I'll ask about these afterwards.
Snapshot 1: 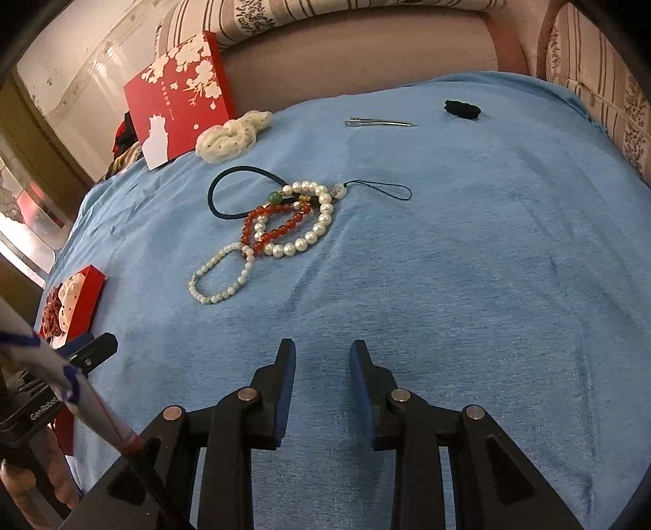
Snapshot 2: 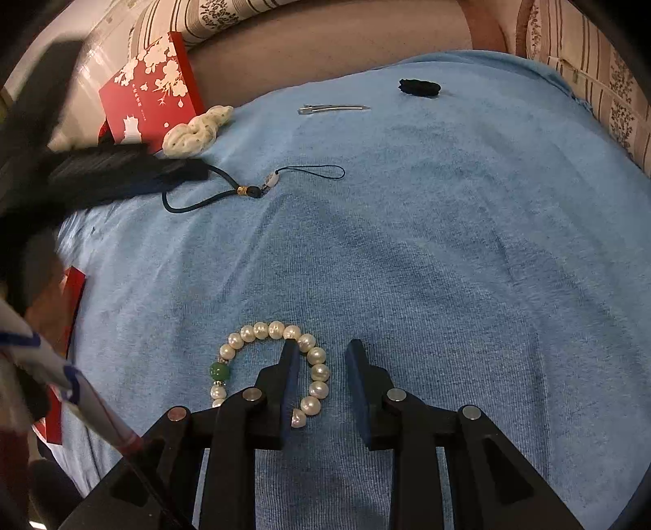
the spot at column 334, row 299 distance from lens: 137mm
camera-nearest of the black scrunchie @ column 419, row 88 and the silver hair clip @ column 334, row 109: the black scrunchie
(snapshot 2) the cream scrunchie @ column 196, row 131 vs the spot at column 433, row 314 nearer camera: the spot at column 433, row 314
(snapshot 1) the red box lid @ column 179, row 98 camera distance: 319mm
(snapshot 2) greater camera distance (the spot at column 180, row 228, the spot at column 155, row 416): the spot at column 180, row 228
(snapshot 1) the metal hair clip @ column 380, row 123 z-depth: 248mm
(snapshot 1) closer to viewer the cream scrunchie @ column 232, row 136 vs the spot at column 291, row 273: the spot at column 291, row 273
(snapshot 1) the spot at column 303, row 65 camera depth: 344mm
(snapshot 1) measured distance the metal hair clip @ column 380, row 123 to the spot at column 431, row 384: 277mm
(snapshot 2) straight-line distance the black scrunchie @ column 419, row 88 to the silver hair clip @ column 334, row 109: 103mm
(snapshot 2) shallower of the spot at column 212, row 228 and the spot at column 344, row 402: the spot at column 344, row 402
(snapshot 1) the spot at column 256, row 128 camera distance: 302mm
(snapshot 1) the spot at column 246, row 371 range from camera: 144mm
